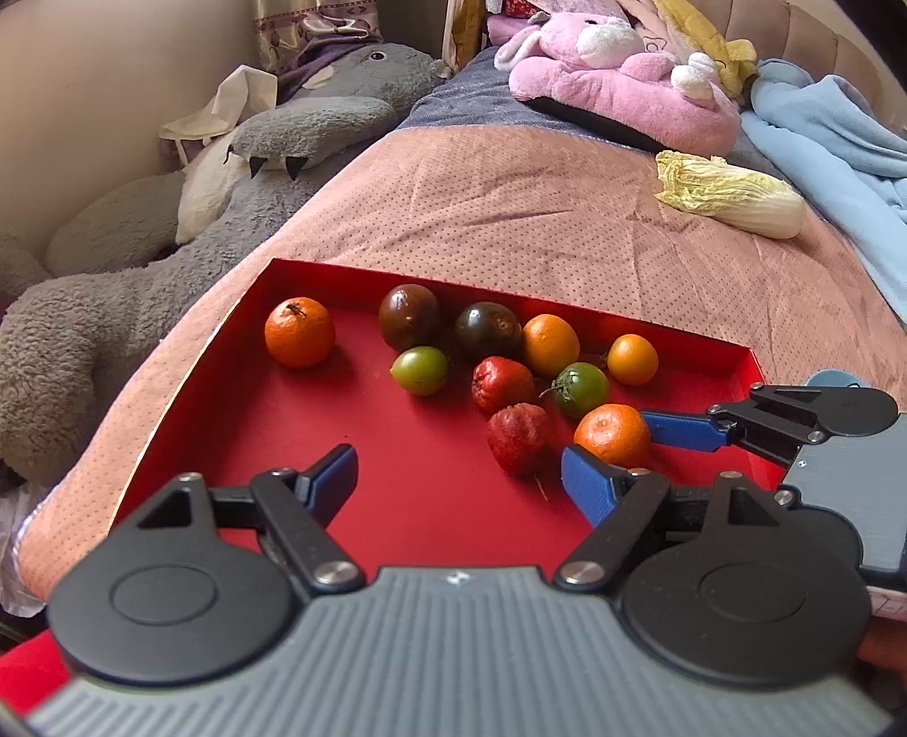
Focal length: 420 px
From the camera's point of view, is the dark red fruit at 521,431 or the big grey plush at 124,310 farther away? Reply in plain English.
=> Out of the big grey plush at 124,310 and the dark red fruit at 521,431, the one further from the camera is the big grey plush.
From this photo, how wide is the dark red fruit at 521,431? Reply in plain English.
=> The real-world width of the dark red fruit at 521,431 is close to 3.1 centimetres.
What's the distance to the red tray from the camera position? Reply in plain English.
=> The red tray is at a depth of 19.0 centimetres.
